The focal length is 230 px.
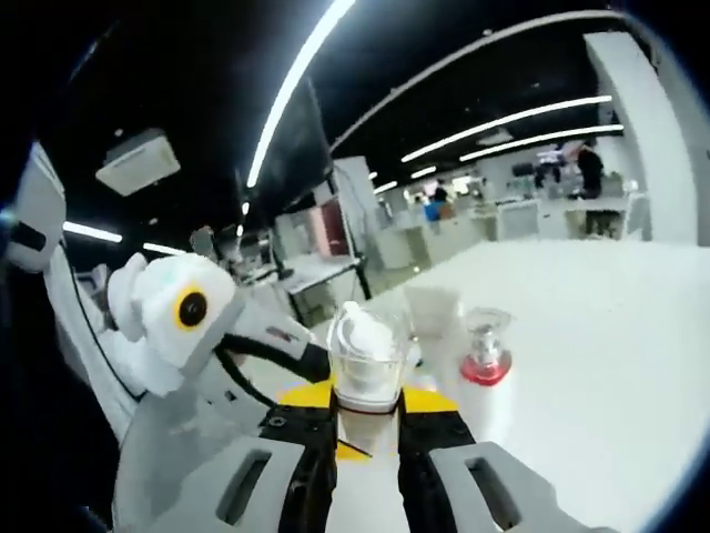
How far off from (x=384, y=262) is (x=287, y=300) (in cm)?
252.8

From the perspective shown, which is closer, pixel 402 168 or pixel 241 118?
pixel 241 118

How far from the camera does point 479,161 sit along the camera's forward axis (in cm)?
435.1

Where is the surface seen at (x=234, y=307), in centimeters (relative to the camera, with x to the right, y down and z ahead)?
(-9.4, 2.1, 14.4)

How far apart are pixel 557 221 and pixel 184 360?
2516 millimetres

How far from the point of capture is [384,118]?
11.118 ft

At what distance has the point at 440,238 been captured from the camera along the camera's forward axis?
292.8 centimetres

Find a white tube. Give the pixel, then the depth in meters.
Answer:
(430,309), 0.203 meters

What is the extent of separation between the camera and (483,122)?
3.583 meters

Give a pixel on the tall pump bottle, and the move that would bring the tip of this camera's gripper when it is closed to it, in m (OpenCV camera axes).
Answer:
(365,366), offset (-0.013, -0.022, -0.046)

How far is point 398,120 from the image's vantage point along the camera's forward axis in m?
3.537

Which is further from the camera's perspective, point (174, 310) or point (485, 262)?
point (485, 262)

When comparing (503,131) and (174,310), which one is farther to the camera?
(503,131)

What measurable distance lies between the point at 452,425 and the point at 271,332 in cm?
13.5

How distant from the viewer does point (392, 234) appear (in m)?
3.900

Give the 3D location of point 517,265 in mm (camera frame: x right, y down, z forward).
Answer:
(501, -39, 682)

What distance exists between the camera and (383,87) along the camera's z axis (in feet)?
7.811

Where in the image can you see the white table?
(599, 333)

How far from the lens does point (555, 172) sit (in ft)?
10.286

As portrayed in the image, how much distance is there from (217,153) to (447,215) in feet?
10.955
